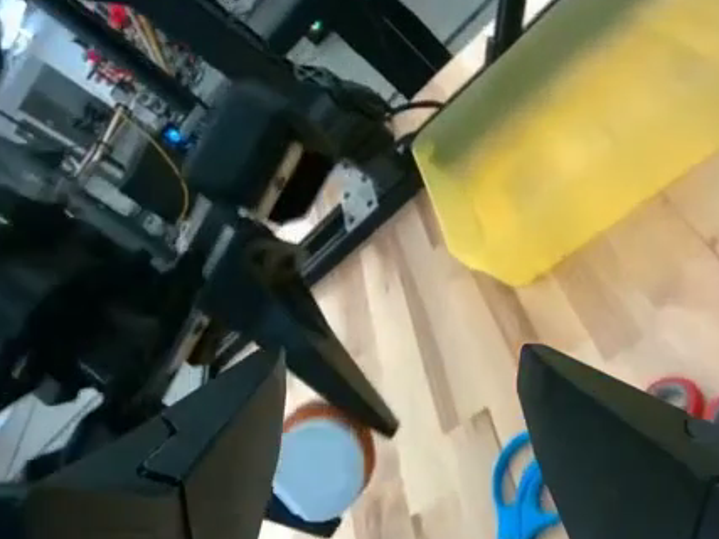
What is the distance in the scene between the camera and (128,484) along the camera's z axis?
56 millimetres

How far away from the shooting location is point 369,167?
593mm

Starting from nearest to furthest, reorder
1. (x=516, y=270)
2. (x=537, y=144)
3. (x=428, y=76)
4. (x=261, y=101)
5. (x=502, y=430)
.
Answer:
(x=261, y=101)
(x=502, y=430)
(x=516, y=270)
(x=537, y=144)
(x=428, y=76)

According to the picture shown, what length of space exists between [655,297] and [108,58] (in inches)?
40.29

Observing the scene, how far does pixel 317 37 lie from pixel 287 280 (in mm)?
897

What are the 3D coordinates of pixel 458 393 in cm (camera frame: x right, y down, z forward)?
(7.6, 9.6, 42.2)

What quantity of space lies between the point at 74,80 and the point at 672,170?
5.92 meters

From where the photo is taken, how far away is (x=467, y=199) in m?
0.52

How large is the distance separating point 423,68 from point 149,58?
21.00 inches

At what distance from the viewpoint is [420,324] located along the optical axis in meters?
0.49

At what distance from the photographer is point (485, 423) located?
38.9cm

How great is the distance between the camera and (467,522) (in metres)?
0.36

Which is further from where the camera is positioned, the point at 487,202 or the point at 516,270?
the point at 487,202

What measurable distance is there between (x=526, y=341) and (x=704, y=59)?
9.66 inches

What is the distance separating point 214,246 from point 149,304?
0.03m

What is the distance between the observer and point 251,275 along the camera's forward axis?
0.17 meters

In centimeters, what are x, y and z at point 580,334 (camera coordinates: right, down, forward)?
(14.8, 4.4, 36.8)

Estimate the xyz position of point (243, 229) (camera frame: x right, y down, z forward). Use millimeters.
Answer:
(-37, -13, 176)

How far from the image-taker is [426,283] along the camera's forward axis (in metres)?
0.51

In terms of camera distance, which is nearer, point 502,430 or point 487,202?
point 502,430

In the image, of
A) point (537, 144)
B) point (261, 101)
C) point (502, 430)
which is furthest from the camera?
point (537, 144)

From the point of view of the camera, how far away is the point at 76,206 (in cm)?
20.1

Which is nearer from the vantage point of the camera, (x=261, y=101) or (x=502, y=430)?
(x=261, y=101)
